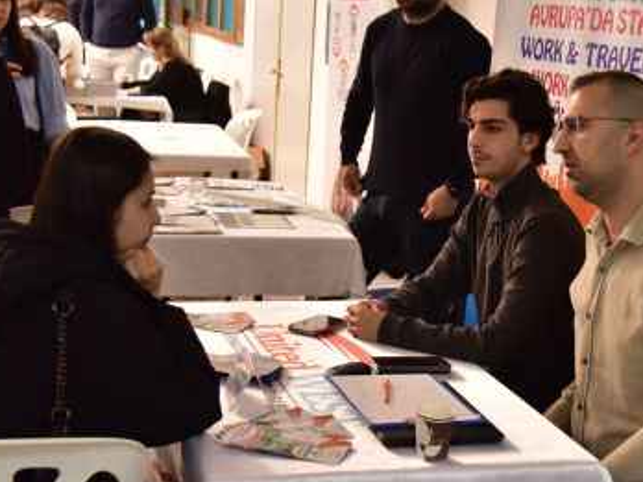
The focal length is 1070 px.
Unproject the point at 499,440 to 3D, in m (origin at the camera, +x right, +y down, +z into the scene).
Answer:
(0.28, 0.31, 1.71)

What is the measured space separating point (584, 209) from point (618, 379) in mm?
953

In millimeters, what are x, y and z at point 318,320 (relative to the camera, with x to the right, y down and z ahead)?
(-6, 164, 2237)

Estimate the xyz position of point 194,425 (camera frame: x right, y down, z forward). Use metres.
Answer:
(-0.19, 0.27, 1.62)

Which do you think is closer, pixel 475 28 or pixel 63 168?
pixel 63 168

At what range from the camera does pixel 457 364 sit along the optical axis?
82.7 inches

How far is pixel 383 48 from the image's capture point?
3783 mm

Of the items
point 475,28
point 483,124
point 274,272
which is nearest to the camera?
point 483,124

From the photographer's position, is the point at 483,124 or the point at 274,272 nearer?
the point at 483,124

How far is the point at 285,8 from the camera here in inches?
270

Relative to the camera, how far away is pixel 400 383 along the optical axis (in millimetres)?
1925

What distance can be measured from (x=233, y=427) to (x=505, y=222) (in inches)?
36.6

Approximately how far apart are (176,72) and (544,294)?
209 inches

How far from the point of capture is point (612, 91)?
2.03 m

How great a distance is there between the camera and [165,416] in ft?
5.22

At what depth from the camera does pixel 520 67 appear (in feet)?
10.5

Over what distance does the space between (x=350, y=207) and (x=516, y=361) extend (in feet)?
7.40

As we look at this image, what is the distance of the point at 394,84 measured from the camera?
370 cm

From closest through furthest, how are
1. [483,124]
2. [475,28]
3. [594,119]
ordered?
[594,119] → [483,124] → [475,28]

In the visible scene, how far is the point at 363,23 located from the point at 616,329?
3.23 meters

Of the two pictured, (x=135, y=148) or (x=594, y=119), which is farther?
(x=594, y=119)

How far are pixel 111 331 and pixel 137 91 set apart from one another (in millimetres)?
6308

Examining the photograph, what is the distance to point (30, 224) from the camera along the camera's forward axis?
1.63 m
